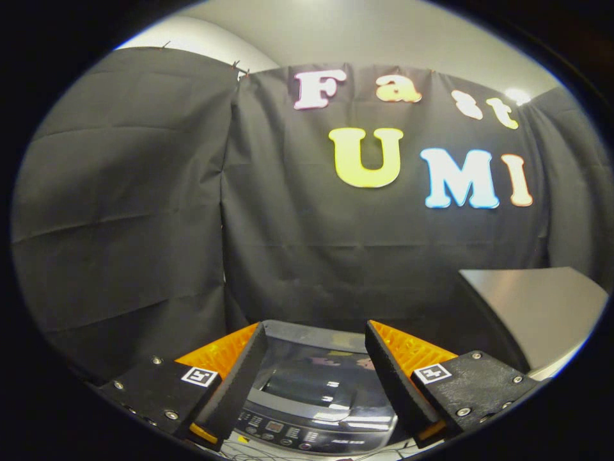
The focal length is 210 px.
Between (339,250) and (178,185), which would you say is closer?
(178,185)

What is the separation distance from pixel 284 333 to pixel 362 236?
0.557 meters

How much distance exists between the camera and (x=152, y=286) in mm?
563

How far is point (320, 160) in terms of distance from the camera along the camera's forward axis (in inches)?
33.59

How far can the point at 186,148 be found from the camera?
0.671 meters

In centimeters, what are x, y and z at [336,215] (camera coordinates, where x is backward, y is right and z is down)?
(-84.7, 12.1, -7.1)

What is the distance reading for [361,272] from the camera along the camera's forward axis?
837 mm

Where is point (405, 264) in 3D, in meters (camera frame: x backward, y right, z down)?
(-0.796, 0.411, 0.158)

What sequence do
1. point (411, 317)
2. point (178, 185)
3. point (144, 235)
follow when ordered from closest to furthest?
1. point (144, 235)
2. point (178, 185)
3. point (411, 317)

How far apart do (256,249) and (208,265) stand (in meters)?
0.209

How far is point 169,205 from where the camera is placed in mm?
633

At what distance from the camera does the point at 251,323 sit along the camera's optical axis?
2.804ft

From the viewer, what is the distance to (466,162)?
26.72 inches

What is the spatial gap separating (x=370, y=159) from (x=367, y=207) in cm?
24.4

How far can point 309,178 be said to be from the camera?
85.2cm

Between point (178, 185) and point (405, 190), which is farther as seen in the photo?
point (405, 190)

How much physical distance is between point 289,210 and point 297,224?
0.071 meters
